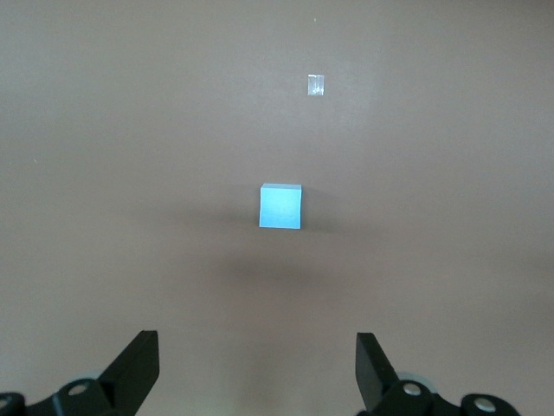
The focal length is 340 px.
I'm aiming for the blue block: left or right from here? right
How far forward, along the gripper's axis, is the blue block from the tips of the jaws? around 33.9 centimetres
